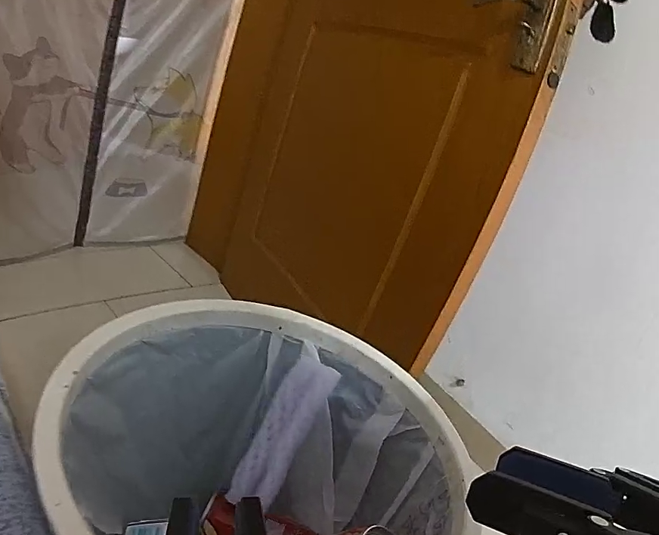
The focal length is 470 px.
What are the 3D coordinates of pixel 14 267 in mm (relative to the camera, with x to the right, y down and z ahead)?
(-890, -48, 1126)

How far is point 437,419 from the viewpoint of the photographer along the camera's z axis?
0.28m

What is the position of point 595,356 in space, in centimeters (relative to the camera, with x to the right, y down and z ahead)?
(61.2, 15.1, 91.9)

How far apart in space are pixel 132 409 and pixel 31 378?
75.0 centimetres

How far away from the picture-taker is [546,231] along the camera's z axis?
988 mm

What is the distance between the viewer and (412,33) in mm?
787

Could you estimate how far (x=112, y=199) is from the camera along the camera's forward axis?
1.32 metres

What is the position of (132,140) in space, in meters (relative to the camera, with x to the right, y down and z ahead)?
(-0.553, -0.406, 1.269)

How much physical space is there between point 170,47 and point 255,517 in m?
1.38

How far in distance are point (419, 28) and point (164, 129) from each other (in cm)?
86.4

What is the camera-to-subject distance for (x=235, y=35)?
1.31 m

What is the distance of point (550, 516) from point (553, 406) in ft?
3.31

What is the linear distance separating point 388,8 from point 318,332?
785 millimetres

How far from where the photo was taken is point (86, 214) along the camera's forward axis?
1277 millimetres

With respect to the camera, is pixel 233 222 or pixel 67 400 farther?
pixel 233 222

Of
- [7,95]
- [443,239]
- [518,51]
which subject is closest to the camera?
[518,51]

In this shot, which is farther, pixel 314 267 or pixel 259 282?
pixel 259 282

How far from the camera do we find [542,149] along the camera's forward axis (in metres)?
0.98

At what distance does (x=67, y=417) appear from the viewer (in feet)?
0.62

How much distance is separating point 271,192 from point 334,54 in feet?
1.30

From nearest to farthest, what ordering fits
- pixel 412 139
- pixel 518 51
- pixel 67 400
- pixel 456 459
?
pixel 67 400, pixel 456 459, pixel 518 51, pixel 412 139

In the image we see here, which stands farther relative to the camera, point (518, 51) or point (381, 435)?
point (518, 51)

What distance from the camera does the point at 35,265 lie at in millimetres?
1170
